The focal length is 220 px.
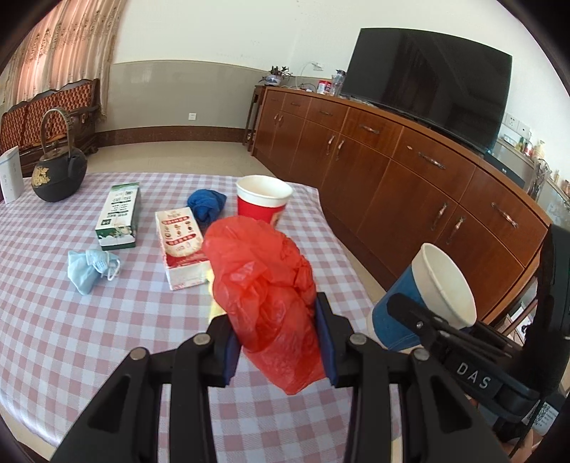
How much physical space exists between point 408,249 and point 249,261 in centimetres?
94.1

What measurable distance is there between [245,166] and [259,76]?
1.248 m

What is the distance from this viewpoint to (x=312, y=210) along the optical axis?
1.396ft

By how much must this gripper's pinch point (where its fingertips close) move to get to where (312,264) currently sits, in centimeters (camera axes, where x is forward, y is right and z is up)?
(16.6, 4.7, 0.4)

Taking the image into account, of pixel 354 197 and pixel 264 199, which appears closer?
pixel 264 199

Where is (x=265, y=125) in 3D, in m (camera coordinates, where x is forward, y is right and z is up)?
(1.825, -0.120, 1.099)

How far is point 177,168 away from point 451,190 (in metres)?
1.787

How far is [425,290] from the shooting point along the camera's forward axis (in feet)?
0.378

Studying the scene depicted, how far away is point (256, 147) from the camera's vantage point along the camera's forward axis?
6.716 feet

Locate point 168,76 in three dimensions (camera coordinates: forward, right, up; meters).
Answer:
(1.578, -1.165, 1.755)

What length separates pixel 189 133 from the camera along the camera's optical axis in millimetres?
2145

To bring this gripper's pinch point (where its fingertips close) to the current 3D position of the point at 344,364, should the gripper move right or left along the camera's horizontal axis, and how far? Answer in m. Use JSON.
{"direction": "right", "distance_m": 0.024}

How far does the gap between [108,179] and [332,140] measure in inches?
45.24

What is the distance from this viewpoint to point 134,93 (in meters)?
1.516

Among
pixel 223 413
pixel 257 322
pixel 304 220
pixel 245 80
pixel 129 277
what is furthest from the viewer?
pixel 245 80

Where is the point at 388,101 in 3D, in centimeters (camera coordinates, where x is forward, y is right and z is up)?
(102.2, 68.5, 88.0)

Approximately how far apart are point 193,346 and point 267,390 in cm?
12.2

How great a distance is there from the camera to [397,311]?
0.419 ft

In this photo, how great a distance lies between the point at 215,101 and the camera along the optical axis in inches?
79.33

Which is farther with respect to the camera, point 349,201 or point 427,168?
point 349,201

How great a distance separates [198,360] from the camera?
0.212 ft

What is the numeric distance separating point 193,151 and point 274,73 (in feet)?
4.033

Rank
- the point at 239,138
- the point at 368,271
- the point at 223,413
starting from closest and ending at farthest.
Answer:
the point at 223,413 < the point at 368,271 < the point at 239,138

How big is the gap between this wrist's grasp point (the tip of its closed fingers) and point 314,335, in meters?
0.039

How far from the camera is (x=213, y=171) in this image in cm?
164.2

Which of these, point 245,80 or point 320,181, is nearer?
point 320,181

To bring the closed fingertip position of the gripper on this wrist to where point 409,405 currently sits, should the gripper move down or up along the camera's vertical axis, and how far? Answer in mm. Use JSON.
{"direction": "down", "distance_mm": 20}
